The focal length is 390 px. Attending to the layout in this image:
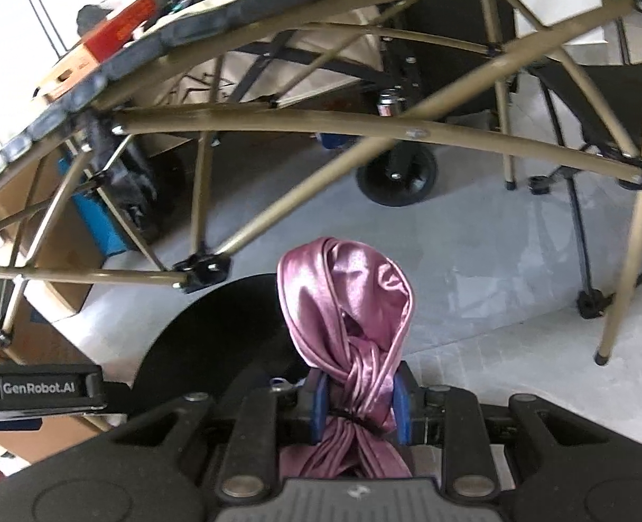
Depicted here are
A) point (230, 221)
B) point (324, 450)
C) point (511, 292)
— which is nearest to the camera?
point (324, 450)

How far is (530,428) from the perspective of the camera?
2.61 inches

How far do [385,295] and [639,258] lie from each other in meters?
0.332

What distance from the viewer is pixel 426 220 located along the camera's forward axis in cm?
75.3

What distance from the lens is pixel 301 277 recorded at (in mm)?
135

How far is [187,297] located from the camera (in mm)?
843

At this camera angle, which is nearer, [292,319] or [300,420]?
[300,420]

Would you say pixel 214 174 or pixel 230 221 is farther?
pixel 214 174

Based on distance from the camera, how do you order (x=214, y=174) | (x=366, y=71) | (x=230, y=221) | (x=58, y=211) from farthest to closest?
(x=214, y=174) → (x=230, y=221) → (x=366, y=71) → (x=58, y=211)

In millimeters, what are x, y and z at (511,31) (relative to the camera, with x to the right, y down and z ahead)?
(420, -539, 716)

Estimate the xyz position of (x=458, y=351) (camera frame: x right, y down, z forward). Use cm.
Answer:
(19.8, 13.2, 53.4)

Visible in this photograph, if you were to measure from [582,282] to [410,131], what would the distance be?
1.580ft

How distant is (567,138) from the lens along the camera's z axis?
0.801m

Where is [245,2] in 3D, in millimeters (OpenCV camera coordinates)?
(-30, -94, 119)

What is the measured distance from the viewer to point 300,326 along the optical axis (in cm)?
12.9

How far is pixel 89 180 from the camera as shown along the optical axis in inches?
28.06

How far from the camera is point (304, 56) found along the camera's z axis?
0.650m

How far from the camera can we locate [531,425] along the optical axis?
0.068 metres

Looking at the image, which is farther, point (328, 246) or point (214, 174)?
point (214, 174)

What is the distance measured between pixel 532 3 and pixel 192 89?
3.683ft

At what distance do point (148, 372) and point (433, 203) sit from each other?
638mm

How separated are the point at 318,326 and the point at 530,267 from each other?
0.575 metres

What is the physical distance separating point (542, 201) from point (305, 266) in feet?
2.334
